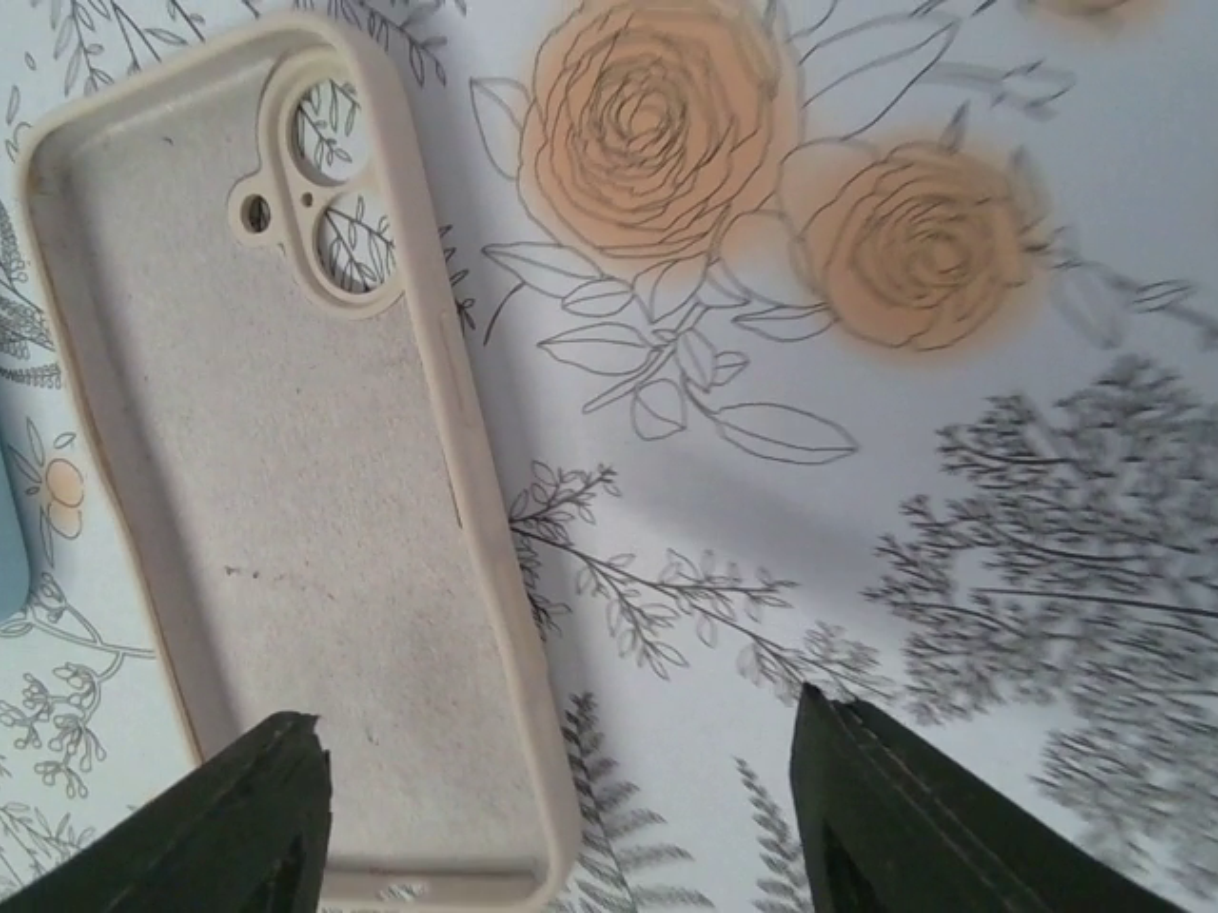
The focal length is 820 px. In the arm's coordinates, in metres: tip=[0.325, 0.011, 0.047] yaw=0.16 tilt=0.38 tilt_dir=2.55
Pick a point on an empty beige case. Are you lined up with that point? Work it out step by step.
Empty beige case: at (282, 495)
Spot straight below the gripper: (650, 624)
Error right in the image ≈ -0.070 m
Error up in the image ≈ 0.017 m
Image right, in the arm's axes = (cos(yaw), sin(yaw)) = (cos(0.16), sin(0.16)) = (0.987, 0.159)
Image up, in the arm's axes = (-sin(yaw), cos(yaw)) = (-0.159, 0.987)
Move = error right × image right + error up × image up = -0.070 × (0.987, 0.159) + 0.017 × (-0.159, 0.987) = (-0.072, 0.006) m
Target = tip + move = (0.325, 0.011) + (-0.072, 0.006) = (0.253, 0.017) m
Distance to move = √((-0.072)² + 0.006²) = 0.072 m
Lined up (within 0.02 m)? 0.072 ≥ 0.02, so no
